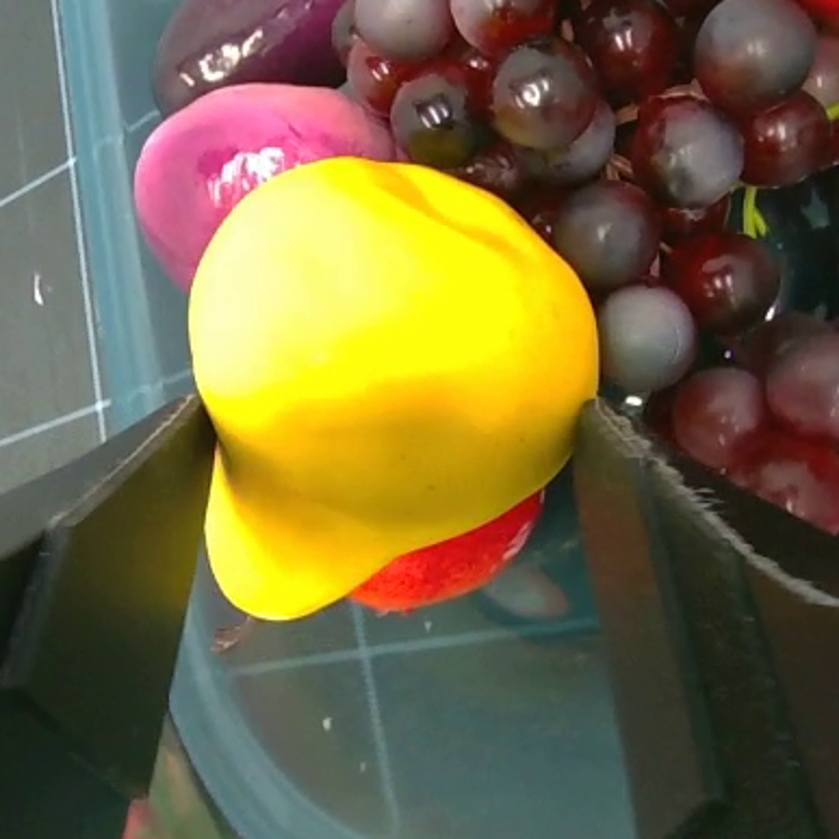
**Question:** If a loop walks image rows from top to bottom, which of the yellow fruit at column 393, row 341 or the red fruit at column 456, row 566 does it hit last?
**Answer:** the red fruit

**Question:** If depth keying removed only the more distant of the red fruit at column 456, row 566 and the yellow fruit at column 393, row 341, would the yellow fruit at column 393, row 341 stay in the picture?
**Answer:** yes

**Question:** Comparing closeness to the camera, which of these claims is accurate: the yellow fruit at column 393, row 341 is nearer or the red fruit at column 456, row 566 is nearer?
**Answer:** the yellow fruit is nearer

